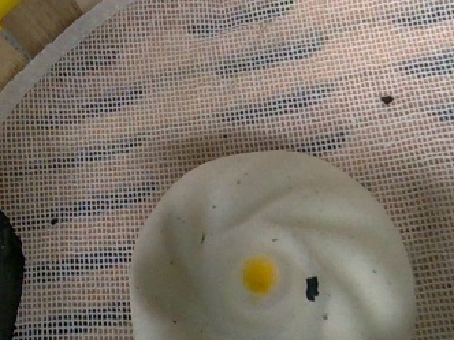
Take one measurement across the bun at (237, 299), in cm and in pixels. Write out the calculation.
Actual size ≈ 5.4 cm
Edges: (130, 307), (415, 287)
Size in pixels = sqrt((415 - 130)^2 + (307 - 287)^2) = 286 px
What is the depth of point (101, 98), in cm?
14.5
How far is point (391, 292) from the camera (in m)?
0.097
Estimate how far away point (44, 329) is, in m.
0.130
